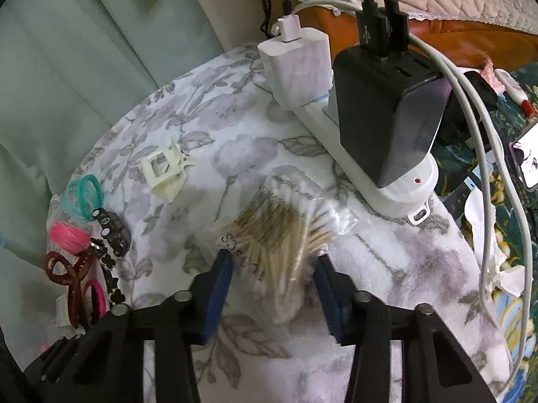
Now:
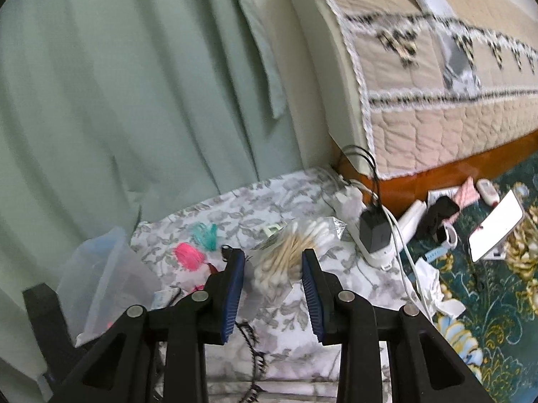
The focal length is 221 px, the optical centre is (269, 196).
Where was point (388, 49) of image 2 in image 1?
out of view
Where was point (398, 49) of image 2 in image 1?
out of view
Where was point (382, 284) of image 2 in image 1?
[415, 267]
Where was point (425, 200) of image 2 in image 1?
hidden
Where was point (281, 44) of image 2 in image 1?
out of view
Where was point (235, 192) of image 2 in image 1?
[129, 115]
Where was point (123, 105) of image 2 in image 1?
out of view
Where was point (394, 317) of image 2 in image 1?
on the gripper
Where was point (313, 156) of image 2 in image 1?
[236, 29]
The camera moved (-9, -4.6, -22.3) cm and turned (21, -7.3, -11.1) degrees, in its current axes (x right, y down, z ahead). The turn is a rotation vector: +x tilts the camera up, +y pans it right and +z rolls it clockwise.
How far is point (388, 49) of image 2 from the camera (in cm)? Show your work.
In image 1: out of view, so can't triangulate
Depth by eye: about 24.7 cm
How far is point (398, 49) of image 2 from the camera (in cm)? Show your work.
In image 1: out of view, so can't triangulate
Depth by eye: about 24.2 cm
